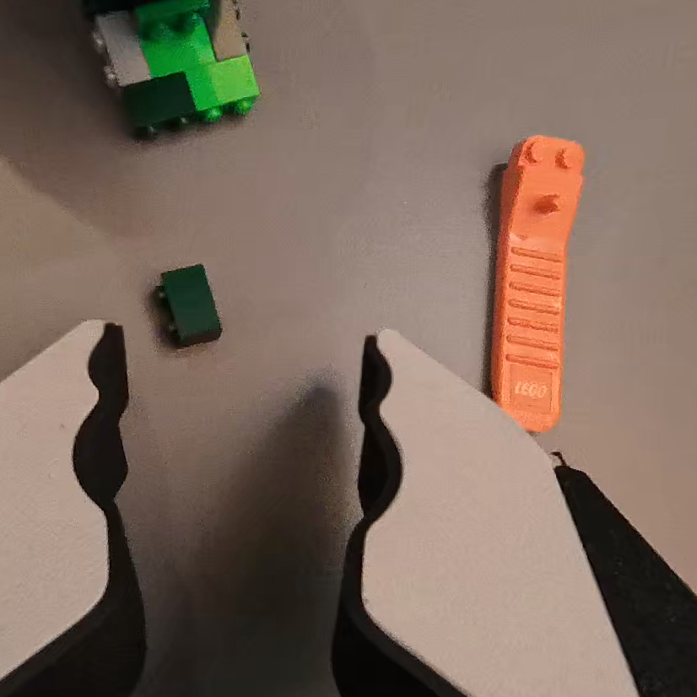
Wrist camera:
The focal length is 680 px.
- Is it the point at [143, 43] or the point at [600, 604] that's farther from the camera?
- I'd go with the point at [143, 43].
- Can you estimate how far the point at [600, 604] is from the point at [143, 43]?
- My estimate is 5.6 inches.
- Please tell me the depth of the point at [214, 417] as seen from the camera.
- It's about 5.9 inches away.
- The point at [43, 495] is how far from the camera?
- The depth is 3.1 inches.
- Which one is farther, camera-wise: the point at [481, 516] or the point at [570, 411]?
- The point at [570, 411] is further away.
